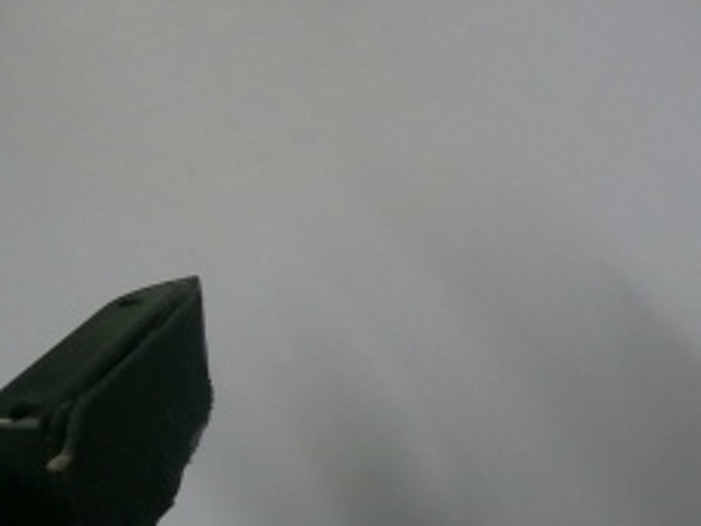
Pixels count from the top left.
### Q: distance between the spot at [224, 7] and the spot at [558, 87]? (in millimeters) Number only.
130

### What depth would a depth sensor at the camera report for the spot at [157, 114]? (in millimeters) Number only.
233

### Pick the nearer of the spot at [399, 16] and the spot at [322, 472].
spot at [322, 472]

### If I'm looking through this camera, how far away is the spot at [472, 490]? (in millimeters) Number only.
152

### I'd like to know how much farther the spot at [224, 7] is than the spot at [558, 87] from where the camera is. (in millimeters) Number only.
42

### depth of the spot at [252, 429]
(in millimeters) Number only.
168

